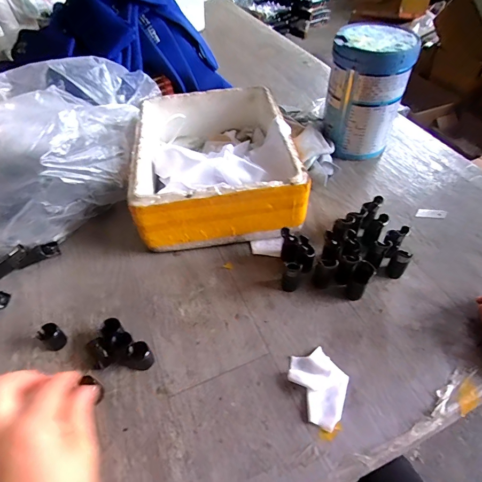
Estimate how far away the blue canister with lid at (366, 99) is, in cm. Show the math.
Edge pixels: (379, 23), (360, 160)
Real span ≈ 24.2 cm
Span in pixels = √((379 − 360)² + (160 − 23)²) = 138 px
Focal length ≈ 340 px
Depth = focal length × real span / span in pixels = 340 × 24.2 / 138 = 59.6 cm
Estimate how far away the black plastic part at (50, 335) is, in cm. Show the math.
Edge pixels: (42, 326), (62, 348)
Real span ≈ 3.6 cm
Span in pixels = √((62 − 42)² + (348 − 326)²) = 30 px
Depth = focal length × real span / span in pixels = 340 × 3.6 / 30 = 40.8 cm
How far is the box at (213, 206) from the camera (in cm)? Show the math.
Edge pixels: (128, 178), (311, 179)
Real span ≈ 29.1 cm
Span in pixels = √((311 − 128)² + (179 − 178)²) = 183 px
Depth = focal length × real span / span in pixels = 340 × 29.1 / 183 = 54.1 cm
